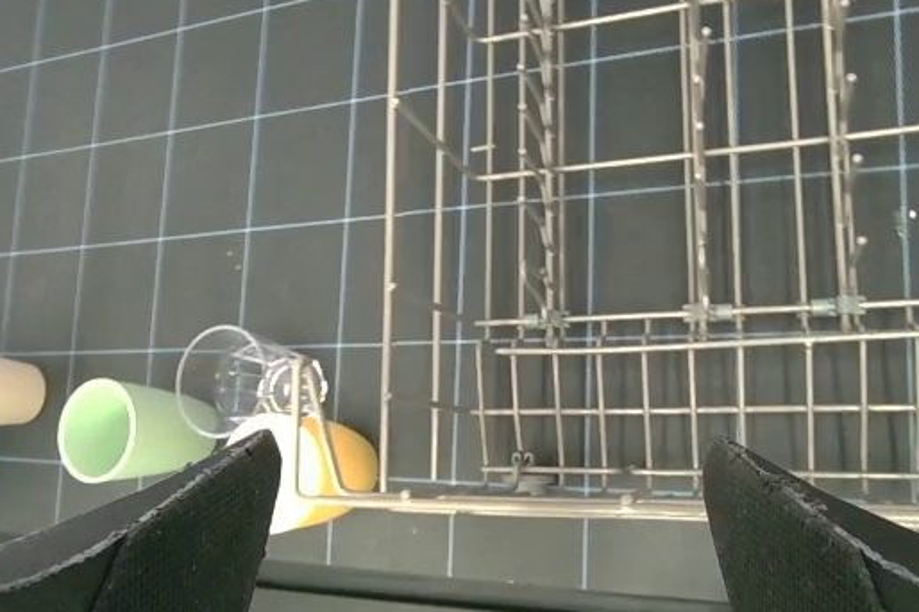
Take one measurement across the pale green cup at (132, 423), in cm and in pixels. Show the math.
Actual size ~ 7.4 cm
Edges: (127, 383), (140, 477)
Size in the image = sqrt((140 - 127)**2 + (477 - 383)**2) = 95 px
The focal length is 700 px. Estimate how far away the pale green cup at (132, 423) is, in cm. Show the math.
Distance = focal length * actual size / size in the image = 700 * 7.4 / 95 = 54.5 cm
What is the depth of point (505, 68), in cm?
56.3
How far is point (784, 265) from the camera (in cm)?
47.2
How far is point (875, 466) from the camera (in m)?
0.442
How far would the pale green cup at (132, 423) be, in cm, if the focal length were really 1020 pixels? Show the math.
Distance = focal length * actual size / size in the image = 1020 * 7.4 / 95 = 79.5 cm
